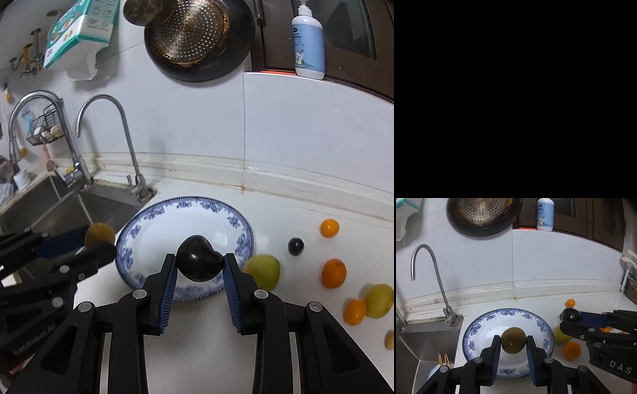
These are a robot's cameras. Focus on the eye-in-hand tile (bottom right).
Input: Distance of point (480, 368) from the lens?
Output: 6.5 cm
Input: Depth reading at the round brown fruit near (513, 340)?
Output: 10.5 cm
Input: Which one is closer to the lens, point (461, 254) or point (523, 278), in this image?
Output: point (461, 254)
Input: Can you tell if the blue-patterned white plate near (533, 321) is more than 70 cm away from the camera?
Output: no
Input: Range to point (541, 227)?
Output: 35.0 cm
